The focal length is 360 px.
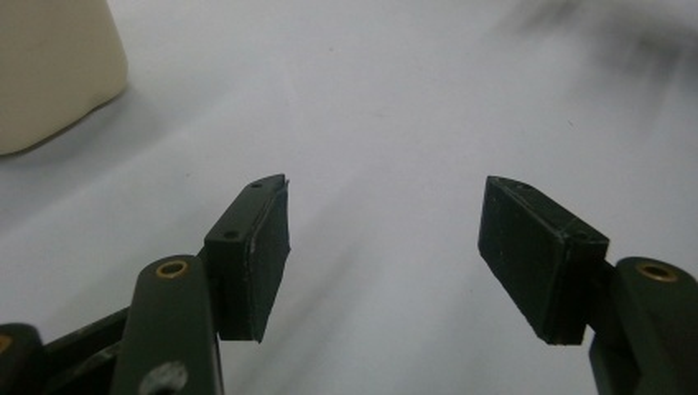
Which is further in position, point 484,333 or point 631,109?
point 631,109

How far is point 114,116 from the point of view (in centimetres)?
18.0

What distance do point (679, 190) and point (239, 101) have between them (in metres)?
0.286

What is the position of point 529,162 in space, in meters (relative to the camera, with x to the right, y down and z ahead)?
(0.112, -0.022, 0.221)

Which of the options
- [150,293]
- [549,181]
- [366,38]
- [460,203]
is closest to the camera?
[150,293]

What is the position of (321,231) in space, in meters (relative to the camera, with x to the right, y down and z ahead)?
(-0.013, 0.016, 0.169)

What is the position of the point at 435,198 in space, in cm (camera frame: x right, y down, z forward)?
(4.6, 0.0, 19.2)

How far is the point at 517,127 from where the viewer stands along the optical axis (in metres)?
0.237

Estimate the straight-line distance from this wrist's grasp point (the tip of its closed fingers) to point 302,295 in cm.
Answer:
6.3

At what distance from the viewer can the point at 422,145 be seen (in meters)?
0.211

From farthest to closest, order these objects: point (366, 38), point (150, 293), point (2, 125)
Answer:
point (366, 38), point (2, 125), point (150, 293)

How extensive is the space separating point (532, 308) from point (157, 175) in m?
0.162

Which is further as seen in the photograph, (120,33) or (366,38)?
(366,38)

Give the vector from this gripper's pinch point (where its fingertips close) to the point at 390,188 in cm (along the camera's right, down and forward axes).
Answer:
(1.2, -0.7, 7.9)

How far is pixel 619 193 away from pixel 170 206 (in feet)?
0.845

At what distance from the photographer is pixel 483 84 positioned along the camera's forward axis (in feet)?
0.834

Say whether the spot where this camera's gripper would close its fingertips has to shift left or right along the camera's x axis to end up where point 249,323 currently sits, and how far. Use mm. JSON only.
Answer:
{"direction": "left", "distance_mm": 31}

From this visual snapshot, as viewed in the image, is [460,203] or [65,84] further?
[460,203]

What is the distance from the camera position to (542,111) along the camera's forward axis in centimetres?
25.1

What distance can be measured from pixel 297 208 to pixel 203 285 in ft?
0.354

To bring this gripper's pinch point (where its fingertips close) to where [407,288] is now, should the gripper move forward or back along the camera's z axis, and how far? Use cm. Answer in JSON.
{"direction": "forward", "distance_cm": 5.0}

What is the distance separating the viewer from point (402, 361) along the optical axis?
14.5 centimetres

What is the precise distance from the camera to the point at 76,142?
0.552 feet

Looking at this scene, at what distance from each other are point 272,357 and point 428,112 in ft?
0.550

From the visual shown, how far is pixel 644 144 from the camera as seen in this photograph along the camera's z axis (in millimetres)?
253

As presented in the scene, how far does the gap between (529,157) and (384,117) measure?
9.5cm

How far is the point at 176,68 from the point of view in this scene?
20.6cm
